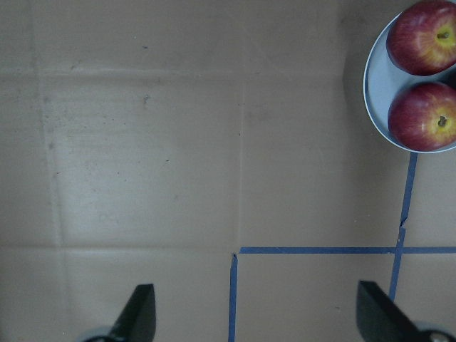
Are my fingertips within 50 cm of the apple @ (422, 114)?
Options: No | Yes
Yes
